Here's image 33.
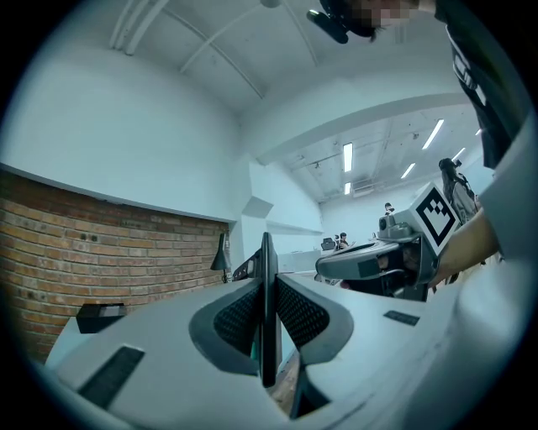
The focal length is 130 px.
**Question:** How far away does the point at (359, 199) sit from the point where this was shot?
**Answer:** 4.6 meters

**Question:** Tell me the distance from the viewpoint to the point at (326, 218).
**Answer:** 5.1 meters

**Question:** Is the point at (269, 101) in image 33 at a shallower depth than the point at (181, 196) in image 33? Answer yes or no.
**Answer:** No

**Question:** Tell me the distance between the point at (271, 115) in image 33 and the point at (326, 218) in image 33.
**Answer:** 4.7 meters

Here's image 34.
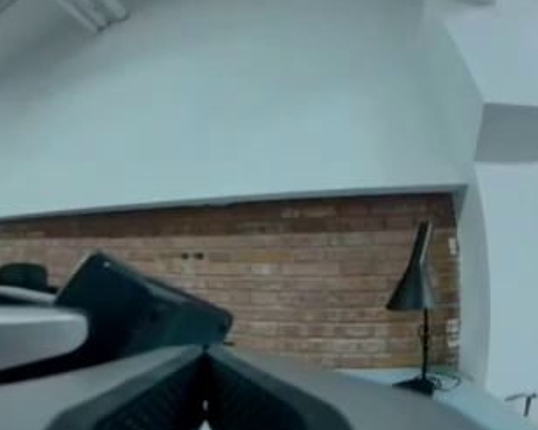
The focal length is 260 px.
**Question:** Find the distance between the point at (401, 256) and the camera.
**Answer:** 1.0 meters

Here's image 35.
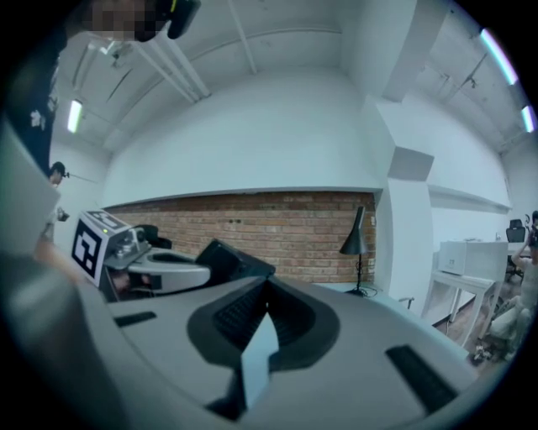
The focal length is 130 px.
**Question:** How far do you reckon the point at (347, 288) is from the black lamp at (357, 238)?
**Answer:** 0.4 meters

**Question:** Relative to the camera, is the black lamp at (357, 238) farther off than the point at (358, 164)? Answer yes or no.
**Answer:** No

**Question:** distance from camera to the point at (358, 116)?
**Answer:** 0.8 meters

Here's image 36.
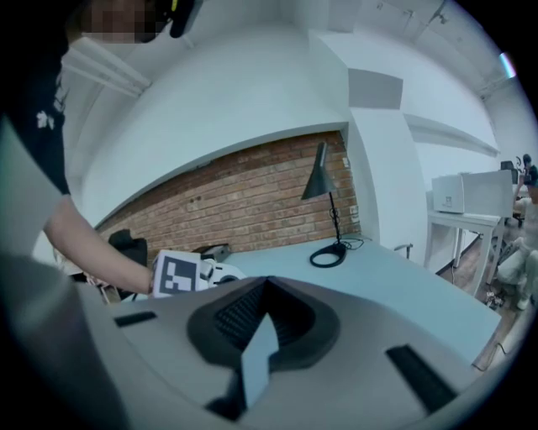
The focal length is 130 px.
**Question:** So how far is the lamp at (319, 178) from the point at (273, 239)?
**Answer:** 0.5 meters

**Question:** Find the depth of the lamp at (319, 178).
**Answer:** 0.5 meters

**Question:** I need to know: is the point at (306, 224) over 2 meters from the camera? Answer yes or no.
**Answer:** No

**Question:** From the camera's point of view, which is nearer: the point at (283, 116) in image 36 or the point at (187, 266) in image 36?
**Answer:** The point at (187, 266) in image 36

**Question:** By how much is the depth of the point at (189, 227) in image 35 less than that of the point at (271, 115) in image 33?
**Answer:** 0.3 meters

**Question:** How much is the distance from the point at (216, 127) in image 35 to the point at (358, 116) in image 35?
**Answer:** 1.3 meters

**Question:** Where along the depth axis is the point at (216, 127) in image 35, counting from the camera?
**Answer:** 1.0 meters

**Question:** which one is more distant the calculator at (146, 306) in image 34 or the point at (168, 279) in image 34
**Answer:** The point at (168, 279) in image 34

